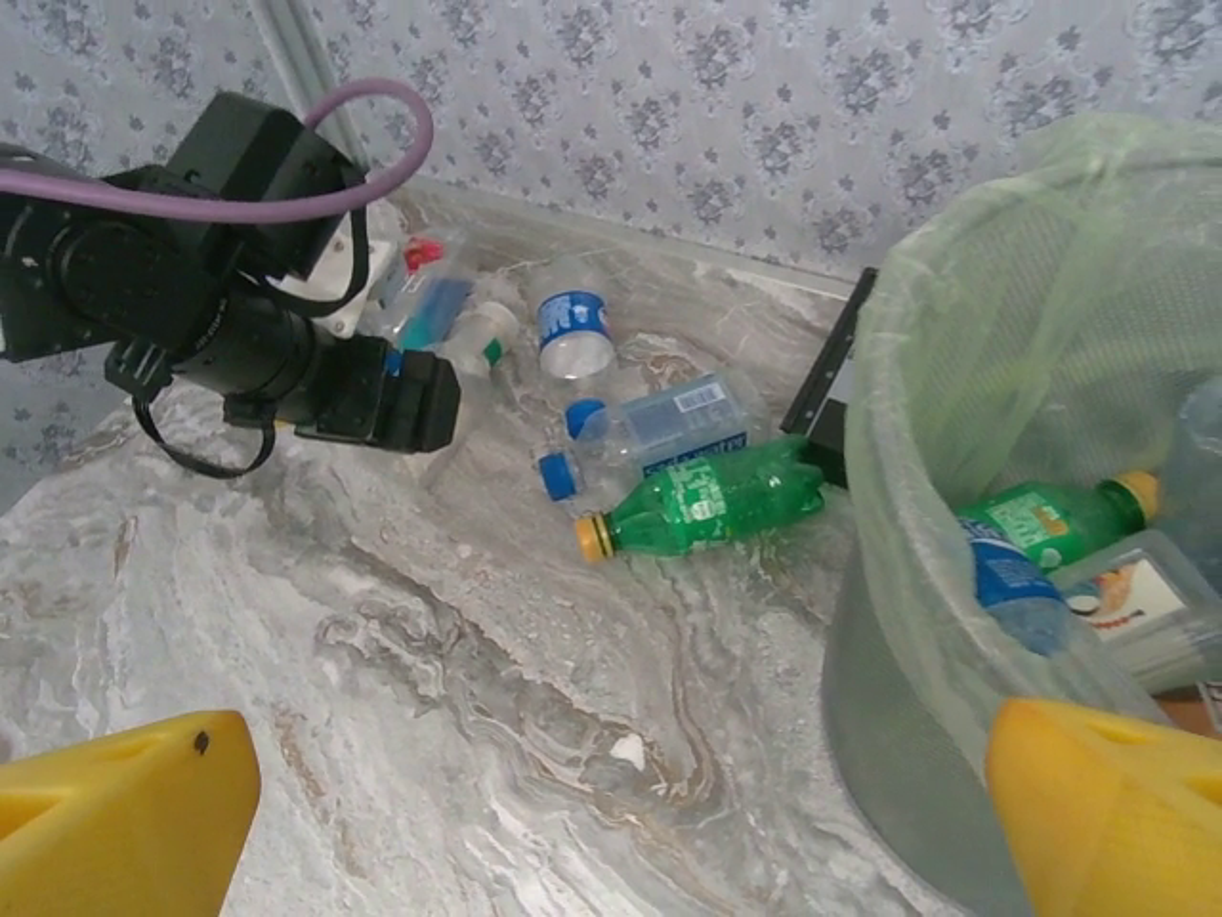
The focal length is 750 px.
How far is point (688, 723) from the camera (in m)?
0.445
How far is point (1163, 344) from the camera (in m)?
0.333
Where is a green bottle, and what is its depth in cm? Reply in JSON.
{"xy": [711, 501], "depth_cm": 46.5}
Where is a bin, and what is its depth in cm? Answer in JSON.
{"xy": [1041, 325], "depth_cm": 31.5}
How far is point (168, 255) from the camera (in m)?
0.285
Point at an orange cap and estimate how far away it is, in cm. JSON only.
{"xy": [592, 526], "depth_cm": 48.0}
